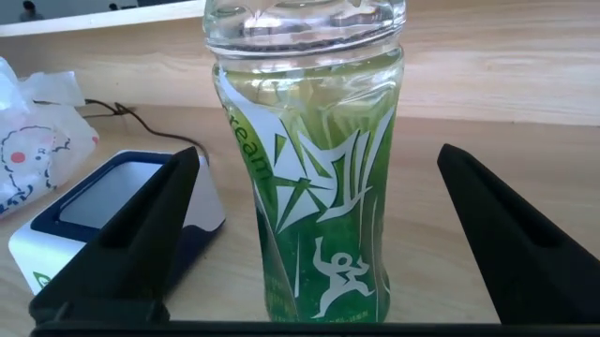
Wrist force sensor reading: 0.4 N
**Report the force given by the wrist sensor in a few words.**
0.4 N

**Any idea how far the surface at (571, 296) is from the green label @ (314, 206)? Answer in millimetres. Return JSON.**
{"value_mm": 69}

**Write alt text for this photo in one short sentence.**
A clear bottle with a green label stands on a light wooden surface between two black gripper fingers.

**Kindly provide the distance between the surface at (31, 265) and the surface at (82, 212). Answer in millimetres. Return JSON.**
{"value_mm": 40}

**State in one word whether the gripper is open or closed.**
Open

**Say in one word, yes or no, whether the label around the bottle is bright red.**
No

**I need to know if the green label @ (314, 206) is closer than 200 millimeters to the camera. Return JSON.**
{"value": true}

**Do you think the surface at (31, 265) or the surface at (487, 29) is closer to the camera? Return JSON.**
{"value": "surface at (31, 265)"}

